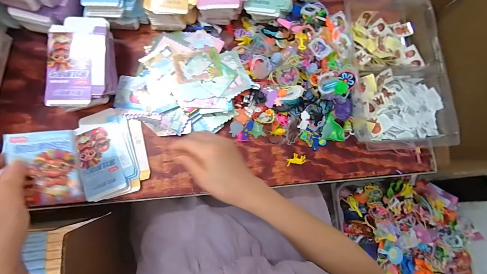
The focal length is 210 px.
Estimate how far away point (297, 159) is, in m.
0.42
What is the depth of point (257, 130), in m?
0.41
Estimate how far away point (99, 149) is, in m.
0.36
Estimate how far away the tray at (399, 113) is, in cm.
44.1
